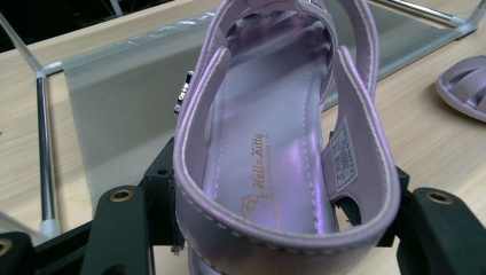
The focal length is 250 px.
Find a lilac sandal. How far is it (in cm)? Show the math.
Pixel: (461, 83)
Edges: (460, 61), (460, 111)
Span in pixels = 111 - 61 = 50 px
Physical span ≈ 4.4 cm
Depth = focal length · physical span / span in pixels = 250 · 4.4 / 50 = 22.0 cm
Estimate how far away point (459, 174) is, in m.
0.18
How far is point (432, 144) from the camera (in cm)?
20.3
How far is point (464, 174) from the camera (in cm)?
18.3
